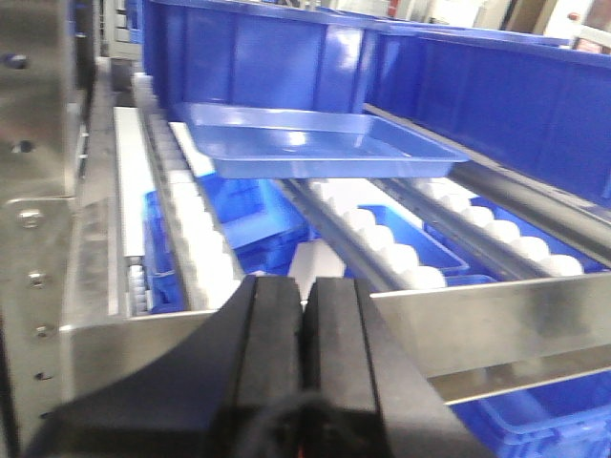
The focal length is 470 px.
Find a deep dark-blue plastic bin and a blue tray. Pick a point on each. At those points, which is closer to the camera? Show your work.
Deep dark-blue plastic bin: at (236, 52), depth ≈ 70.3 cm
Blue tray: at (249, 142), depth ≈ 57.4 cm
Comparison: 57.4 < 70.3
Closer: blue tray
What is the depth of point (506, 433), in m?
0.695
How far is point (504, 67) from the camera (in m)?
0.690
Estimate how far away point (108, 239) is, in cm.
28.2
